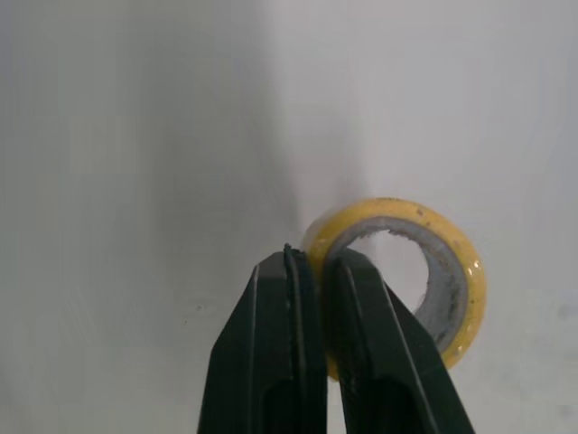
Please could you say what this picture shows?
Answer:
It shows a dark two-fingered gripper at the rim of a yellow tape roll on a pale surface.
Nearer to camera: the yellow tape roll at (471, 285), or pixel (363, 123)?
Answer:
yellow tape roll at (471, 285)
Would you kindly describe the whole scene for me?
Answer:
Two dark gripper fingers reach in from the bottom of the view and are at the edge of a roll of yellowish tape. The roll has a grey inner core and rests on a plain, pale surface. Soft shadows fall across the surface, and little else is in view.
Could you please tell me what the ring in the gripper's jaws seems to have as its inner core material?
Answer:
Grey cardboard, it seems
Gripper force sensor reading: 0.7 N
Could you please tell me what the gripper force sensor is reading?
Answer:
The gripper force sensor is reading 0.7 N.
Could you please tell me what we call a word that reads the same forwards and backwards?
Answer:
A palindrome
